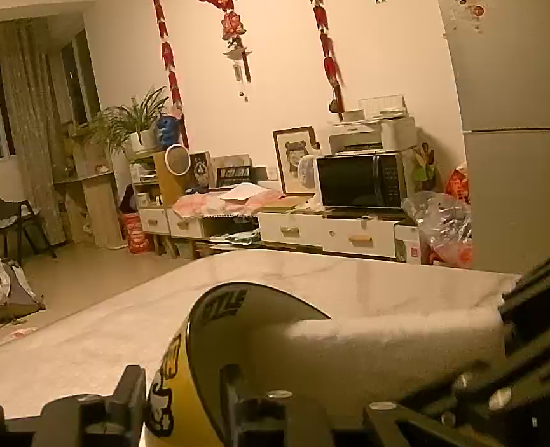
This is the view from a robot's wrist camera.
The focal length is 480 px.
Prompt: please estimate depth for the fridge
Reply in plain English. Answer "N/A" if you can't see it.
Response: The fridge appears at a camera distance of 4.6 ft.

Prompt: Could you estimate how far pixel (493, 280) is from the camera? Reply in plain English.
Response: Along the camera's viewing axis, pixel (493, 280) is 1.4 ft out.

